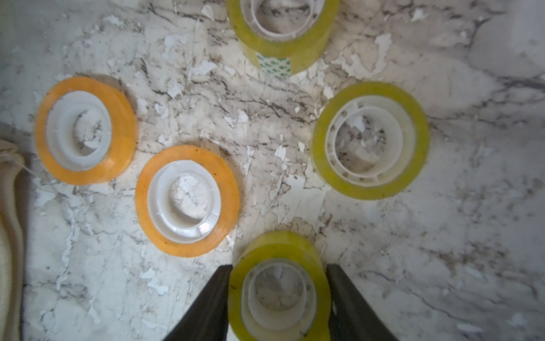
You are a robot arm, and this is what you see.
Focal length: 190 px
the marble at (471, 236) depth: 9.2 cm
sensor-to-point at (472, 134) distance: 9.1 cm
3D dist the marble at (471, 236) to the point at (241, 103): 12.9 cm
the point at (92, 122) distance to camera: 10.8 cm
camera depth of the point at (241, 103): 10.0 cm
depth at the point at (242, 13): 8.2 cm
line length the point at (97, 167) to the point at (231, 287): 8.9 cm
